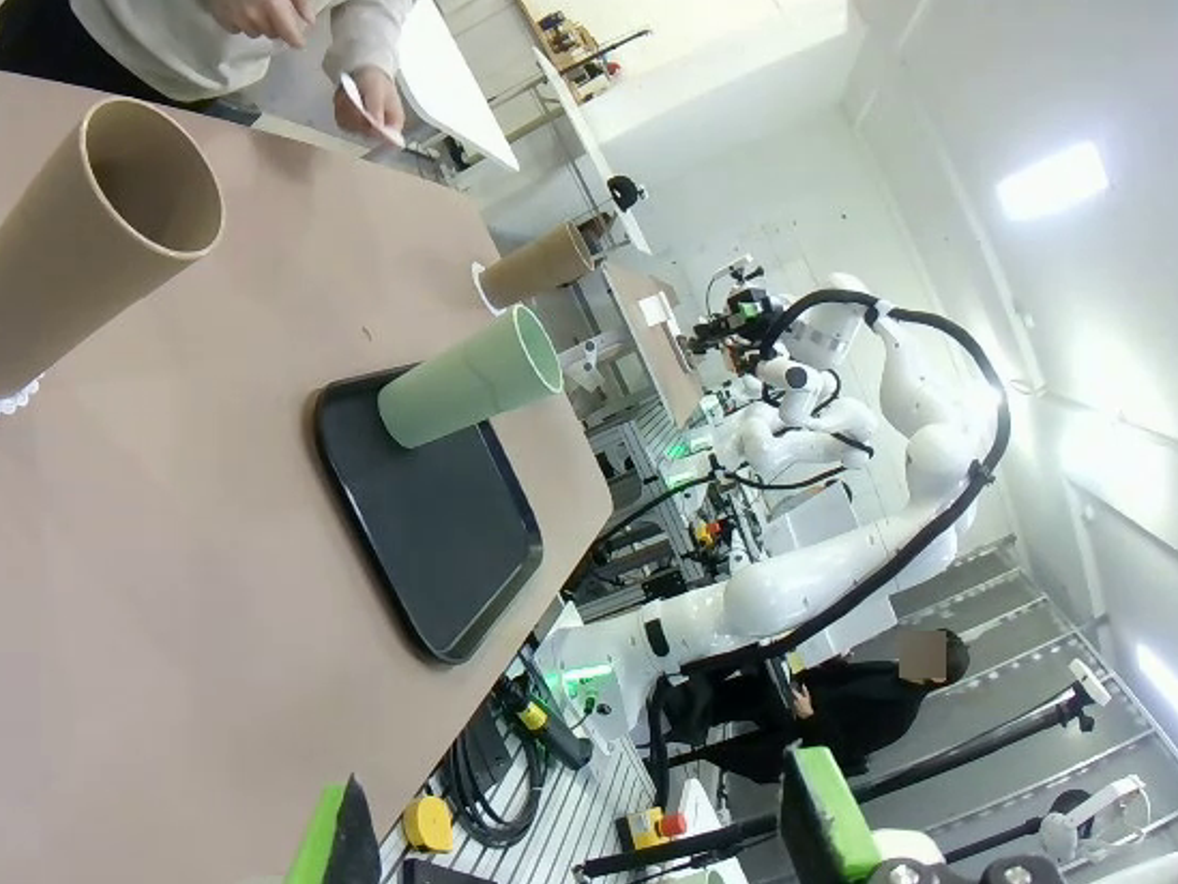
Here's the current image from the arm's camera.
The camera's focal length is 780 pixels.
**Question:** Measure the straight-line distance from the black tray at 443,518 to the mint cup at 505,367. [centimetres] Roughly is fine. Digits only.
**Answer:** 17

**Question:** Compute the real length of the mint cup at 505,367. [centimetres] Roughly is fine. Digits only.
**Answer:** 17

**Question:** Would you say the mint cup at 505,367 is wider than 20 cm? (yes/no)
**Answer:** no

